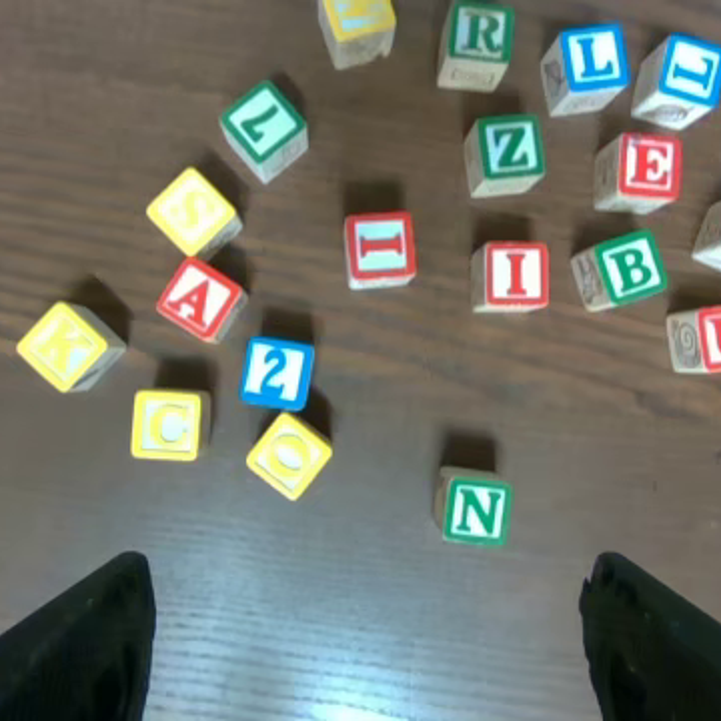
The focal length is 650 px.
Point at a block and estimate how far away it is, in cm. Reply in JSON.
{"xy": [71, 347], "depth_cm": 29.1}
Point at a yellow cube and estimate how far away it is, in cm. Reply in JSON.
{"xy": [289, 457], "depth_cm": 29.8}
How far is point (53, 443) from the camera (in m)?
0.320
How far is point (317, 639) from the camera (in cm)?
32.6
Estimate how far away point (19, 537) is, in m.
0.318
